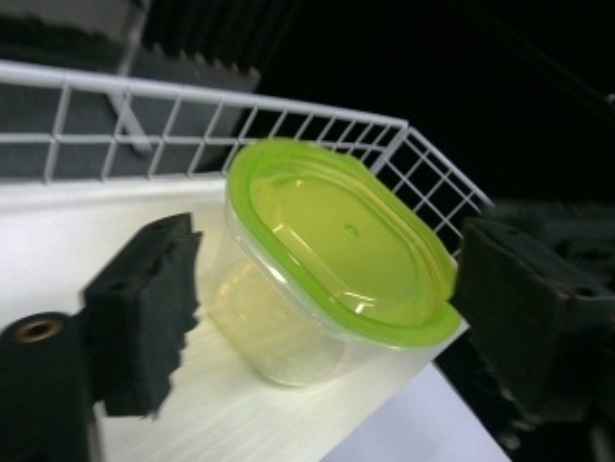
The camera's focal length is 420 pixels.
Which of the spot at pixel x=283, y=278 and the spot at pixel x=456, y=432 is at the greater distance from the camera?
The spot at pixel x=456, y=432 is deeper.

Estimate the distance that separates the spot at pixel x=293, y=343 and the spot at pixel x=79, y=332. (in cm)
approx 10.9 cm

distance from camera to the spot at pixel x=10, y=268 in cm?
Maybe 14.4 cm.

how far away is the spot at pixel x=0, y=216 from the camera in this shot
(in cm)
Somewhere near 15.6 cm.

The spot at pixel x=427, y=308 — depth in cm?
Approximately 16.6 cm.

